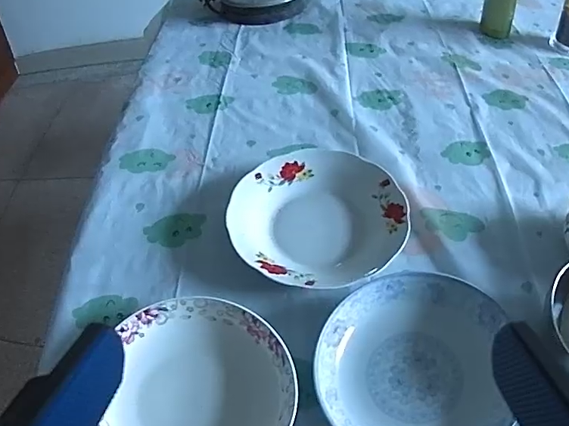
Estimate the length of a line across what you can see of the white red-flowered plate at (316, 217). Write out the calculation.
True size ~ 17.8 cm
Edge pixels: (226, 218), (409, 218)
Size in pixels = 409 - 226 = 183 px
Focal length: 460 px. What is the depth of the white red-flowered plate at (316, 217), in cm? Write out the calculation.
Distance from the camera = focal length * true size / size in pixels = 460 * 17.8 / 183 = 44.7 cm
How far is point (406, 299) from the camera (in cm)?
39.7
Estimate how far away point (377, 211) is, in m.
0.467
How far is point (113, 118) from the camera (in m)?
1.928
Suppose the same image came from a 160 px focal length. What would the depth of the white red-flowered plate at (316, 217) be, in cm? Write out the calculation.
Distance from the camera = focal length * true size / size in pixels = 160 * 17.8 / 183 = 15.6 cm
